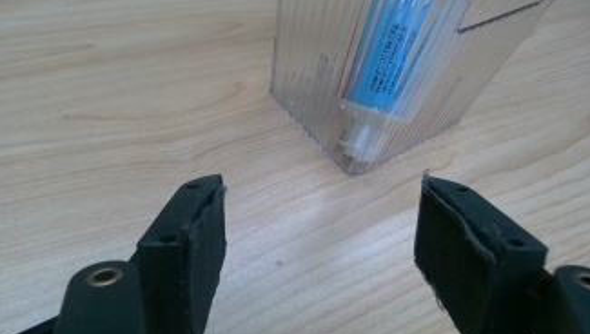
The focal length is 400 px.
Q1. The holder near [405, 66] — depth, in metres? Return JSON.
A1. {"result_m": 0.152}

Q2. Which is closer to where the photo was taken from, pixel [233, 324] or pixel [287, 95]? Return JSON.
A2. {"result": "pixel [233, 324]"}

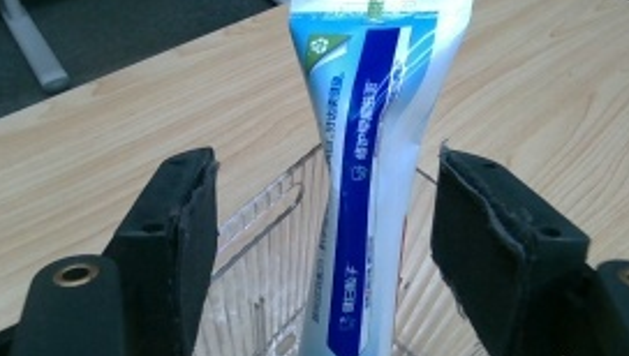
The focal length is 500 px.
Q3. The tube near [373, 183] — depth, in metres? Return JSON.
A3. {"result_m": 0.155}

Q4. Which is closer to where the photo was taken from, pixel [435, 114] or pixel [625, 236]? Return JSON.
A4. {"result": "pixel [625, 236]"}

